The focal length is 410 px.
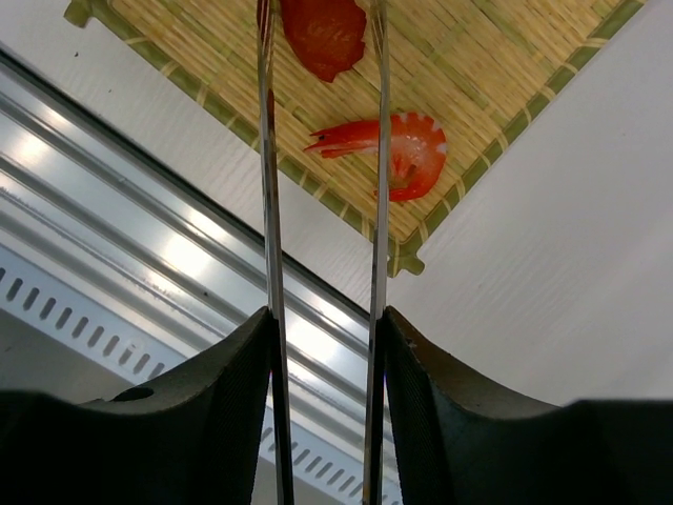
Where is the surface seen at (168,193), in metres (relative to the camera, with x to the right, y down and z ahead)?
(-0.098, -0.037, 0.240)

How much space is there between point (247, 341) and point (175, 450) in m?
0.051

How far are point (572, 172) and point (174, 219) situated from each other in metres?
0.238

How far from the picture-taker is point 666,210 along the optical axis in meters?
0.251

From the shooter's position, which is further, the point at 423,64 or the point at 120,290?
the point at 120,290

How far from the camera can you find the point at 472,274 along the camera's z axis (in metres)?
0.261

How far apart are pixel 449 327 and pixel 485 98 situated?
143 mm

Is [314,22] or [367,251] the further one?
[367,251]

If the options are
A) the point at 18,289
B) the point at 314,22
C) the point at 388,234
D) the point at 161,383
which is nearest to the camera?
the point at 161,383

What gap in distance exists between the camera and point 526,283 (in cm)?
26.4

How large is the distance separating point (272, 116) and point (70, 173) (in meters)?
0.122

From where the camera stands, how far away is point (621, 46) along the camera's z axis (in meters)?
0.221

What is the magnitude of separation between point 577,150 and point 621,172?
1.26 inches

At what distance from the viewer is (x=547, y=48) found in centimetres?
21.3

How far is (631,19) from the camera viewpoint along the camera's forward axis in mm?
217

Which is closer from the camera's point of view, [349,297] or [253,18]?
[253,18]

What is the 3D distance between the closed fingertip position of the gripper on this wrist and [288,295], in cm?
11.7

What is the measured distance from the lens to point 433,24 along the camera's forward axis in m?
0.212

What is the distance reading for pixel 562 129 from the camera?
23.4cm

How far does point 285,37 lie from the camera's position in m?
0.209

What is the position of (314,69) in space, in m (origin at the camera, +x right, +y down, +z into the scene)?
(-0.011, -0.096, 0.211)

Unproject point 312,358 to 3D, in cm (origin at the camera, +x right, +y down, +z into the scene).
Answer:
(-1.6, 6.9, 27.8)

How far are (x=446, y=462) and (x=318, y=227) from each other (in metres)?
0.194

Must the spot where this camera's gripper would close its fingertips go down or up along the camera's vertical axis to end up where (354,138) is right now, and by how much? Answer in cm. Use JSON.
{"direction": "up", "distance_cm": 8.1}

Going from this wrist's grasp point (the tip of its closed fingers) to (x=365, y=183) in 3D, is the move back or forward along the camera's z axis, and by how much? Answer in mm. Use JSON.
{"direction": "forward", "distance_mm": 82}

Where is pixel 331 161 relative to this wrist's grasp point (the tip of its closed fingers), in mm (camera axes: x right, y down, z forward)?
(1, -72, 79)

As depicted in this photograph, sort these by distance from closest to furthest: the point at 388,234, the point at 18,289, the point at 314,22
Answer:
the point at 314,22
the point at 388,234
the point at 18,289
